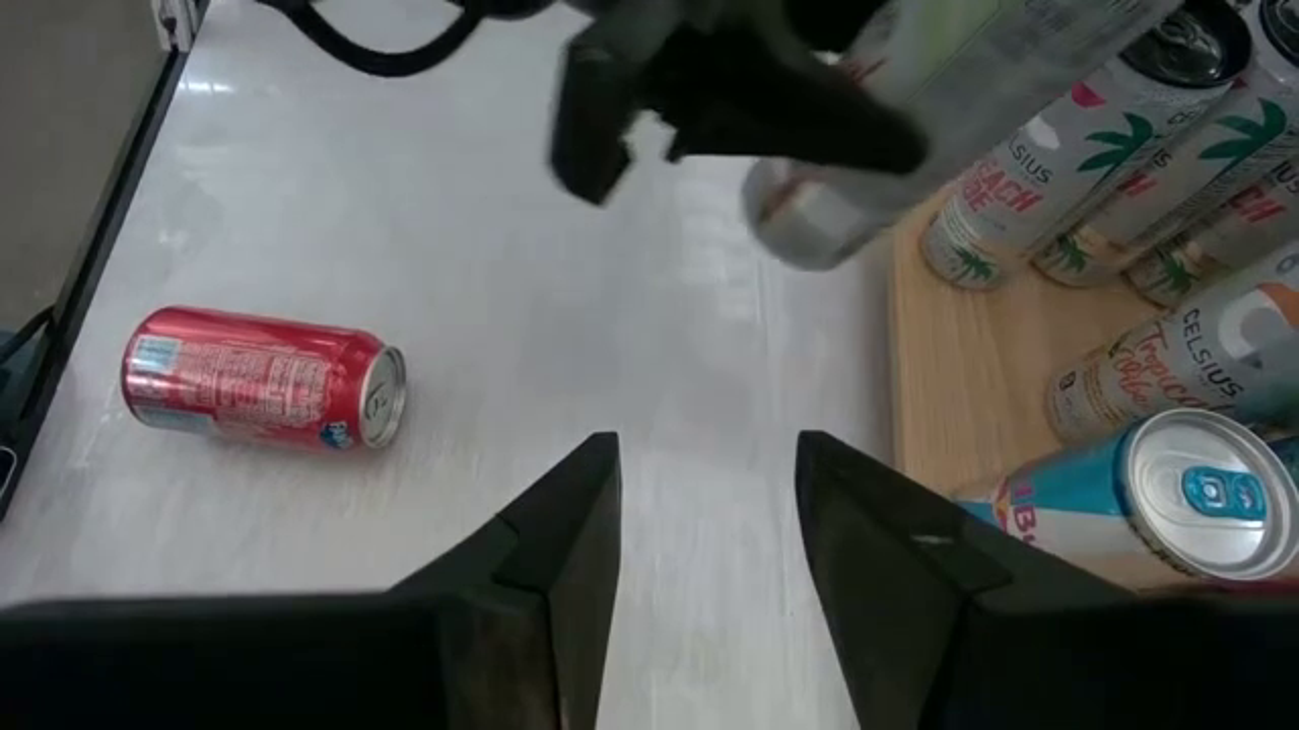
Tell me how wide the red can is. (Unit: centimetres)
about 6.0 centimeters

